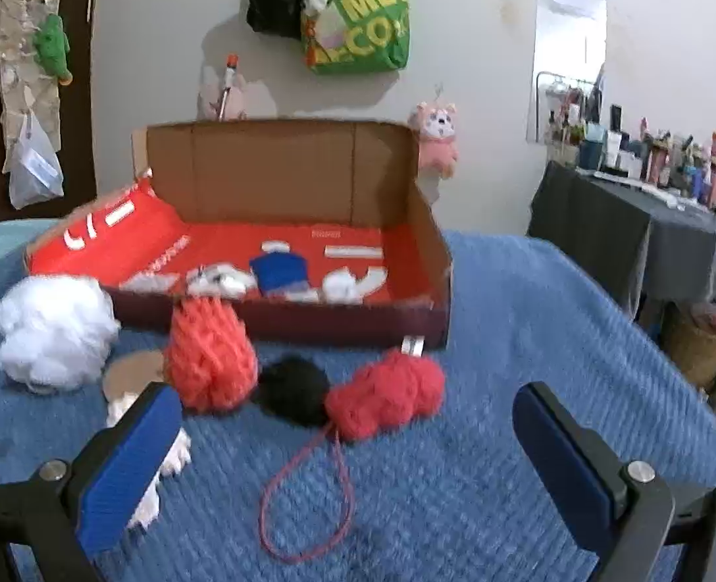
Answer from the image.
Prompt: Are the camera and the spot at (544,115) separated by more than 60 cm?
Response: Yes

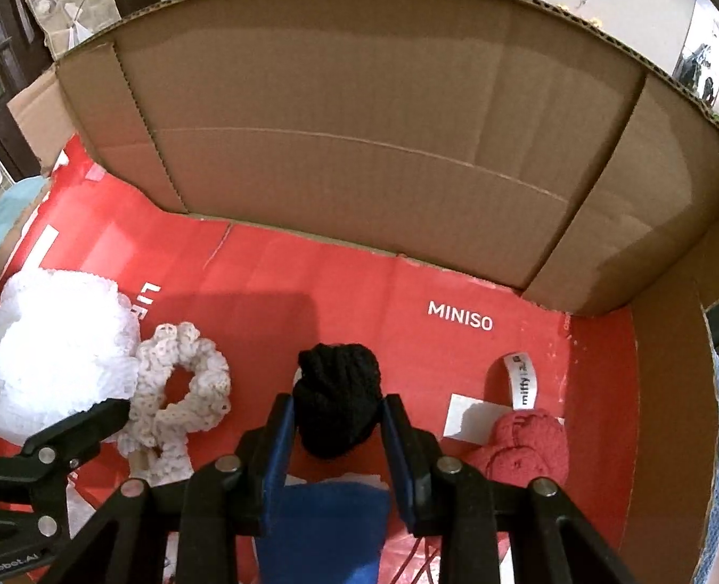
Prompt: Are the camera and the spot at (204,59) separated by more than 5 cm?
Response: Yes

